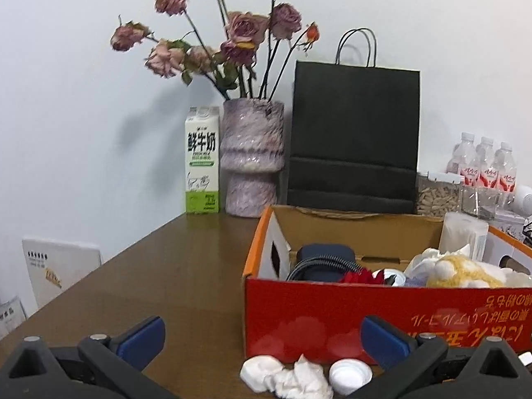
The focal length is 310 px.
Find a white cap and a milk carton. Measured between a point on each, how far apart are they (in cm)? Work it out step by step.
White cap: at (349, 376), depth: about 19.5 cm
Milk carton: at (203, 160), depth: about 63.9 cm
Gap in the image plane: about 33.0 cm
Depth gap = 63.9 - 19.5 = 44.4 cm
Straight-line distance = sqrt(gap in the image plane^2 + depth gap^2) = sqrt(33.0^2 + 44.4^2) = 55.3 cm
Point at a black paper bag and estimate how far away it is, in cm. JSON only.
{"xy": [355, 139], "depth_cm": 56.4}
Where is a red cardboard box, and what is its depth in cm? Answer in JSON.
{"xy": [410, 316], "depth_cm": 19.6}
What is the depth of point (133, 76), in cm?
69.8
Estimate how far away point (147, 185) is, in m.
0.787
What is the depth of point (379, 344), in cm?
11.9
